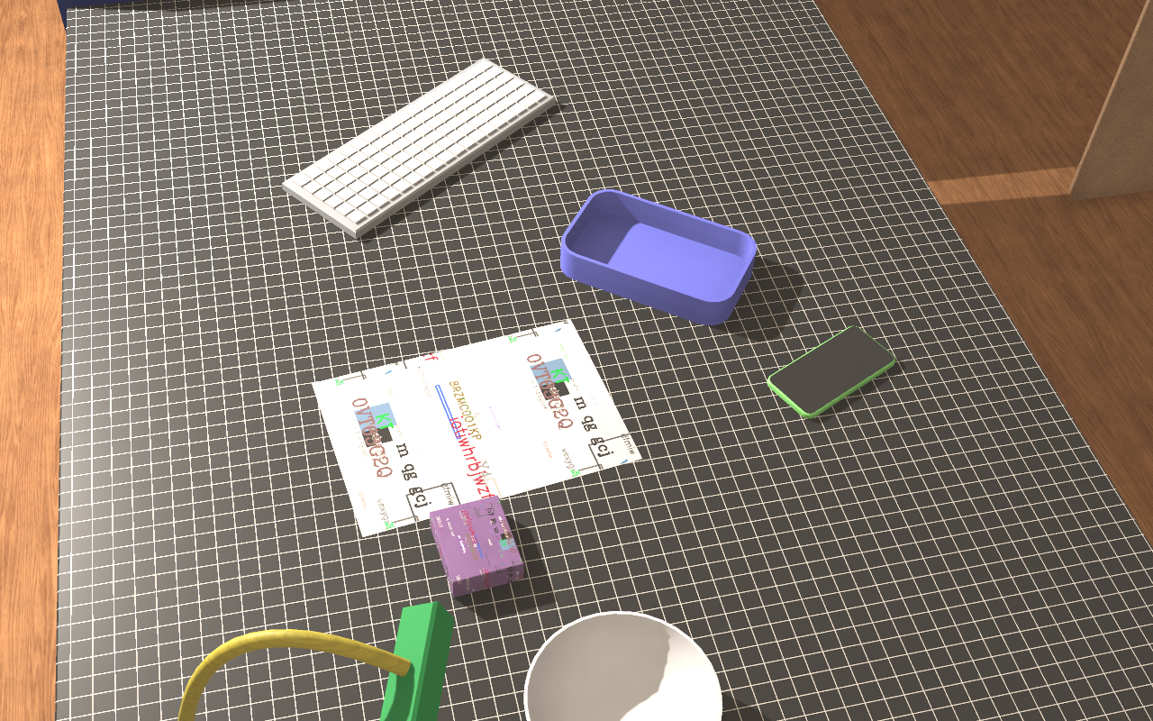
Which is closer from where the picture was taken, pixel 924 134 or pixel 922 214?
pixel 922 214

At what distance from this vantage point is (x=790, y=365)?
1485 millimetres

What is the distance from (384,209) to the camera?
161.7cm

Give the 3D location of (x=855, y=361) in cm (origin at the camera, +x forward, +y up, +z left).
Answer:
(149.2, -0.1, -30.8)

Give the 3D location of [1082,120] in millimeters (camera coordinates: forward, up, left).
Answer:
(2805, 498, -1050)

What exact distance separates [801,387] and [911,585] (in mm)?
257

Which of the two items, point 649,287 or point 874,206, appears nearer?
point 649,287

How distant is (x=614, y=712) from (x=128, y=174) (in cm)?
91.9

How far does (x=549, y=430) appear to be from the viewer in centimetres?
141.9

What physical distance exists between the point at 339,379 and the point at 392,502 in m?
0.175

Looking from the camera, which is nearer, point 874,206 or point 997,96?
point 874,206

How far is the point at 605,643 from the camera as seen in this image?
1226 mm

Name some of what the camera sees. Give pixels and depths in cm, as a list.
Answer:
- phone [830,371]: 148.1 cm
- keyboard [417,147]: 169.2 cm

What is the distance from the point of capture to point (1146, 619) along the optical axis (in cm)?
129.6

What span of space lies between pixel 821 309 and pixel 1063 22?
1.834 m

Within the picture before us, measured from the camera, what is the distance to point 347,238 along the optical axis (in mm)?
1601

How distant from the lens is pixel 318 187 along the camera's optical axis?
1633 millimetres

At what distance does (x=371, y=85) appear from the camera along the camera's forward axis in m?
1.801
